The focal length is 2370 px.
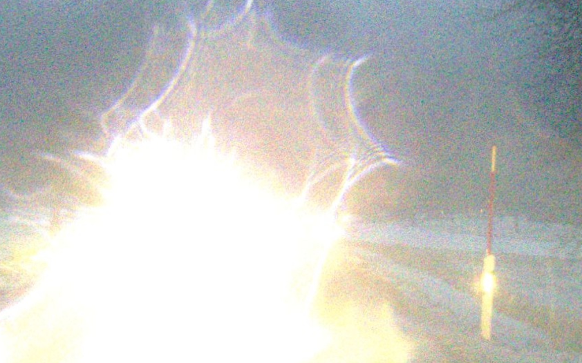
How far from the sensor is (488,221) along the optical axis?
90.1 ft

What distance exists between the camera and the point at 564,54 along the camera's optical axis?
108ft

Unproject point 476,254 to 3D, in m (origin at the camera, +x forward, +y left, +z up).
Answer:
(27.32, -2.14, -0.84)

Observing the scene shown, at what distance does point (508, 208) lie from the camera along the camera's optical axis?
2742 cm

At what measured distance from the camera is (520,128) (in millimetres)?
27573

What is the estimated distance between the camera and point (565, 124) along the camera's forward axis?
3327 cm

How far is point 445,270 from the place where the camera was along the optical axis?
89.8 feet

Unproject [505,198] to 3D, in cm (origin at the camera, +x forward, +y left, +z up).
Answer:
(2751, -249, -20)

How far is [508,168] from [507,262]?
3.54 ft

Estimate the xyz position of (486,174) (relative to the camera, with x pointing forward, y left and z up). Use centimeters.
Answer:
(2746, -227, 8)

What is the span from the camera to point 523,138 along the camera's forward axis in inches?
1079

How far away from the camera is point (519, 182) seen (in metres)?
27.5

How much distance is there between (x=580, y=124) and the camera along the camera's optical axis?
33238mm
